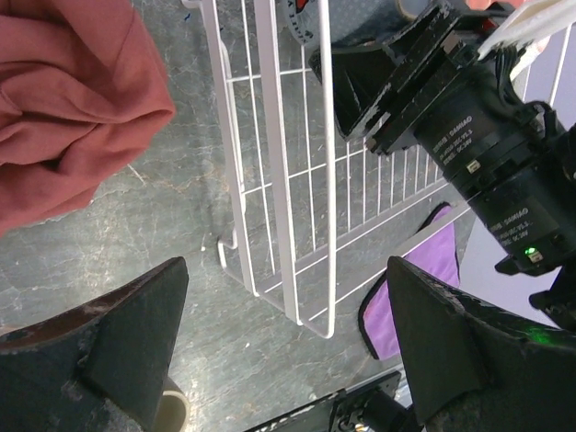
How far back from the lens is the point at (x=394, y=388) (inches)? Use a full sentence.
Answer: Relative to the camera, the point at (x=394, y=388) sits at a depth of 26.9 in.
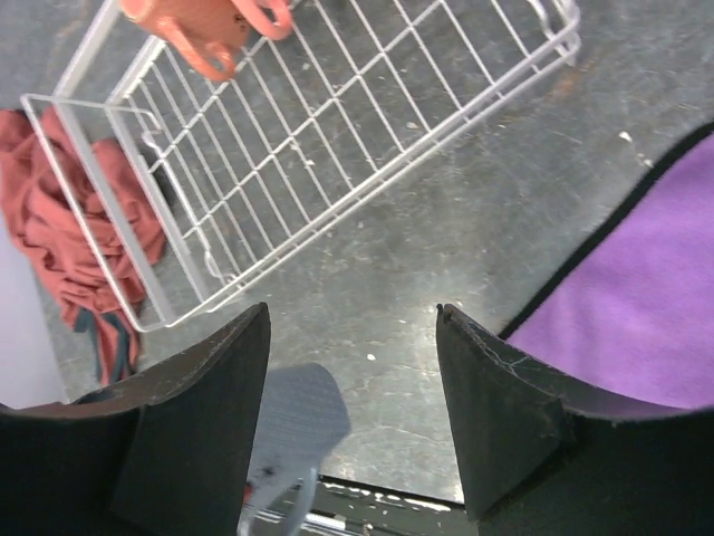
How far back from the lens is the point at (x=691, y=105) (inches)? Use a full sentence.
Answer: Relative to the camera, the point at (x=691, y=105) sits at a depth of 11.2 in.
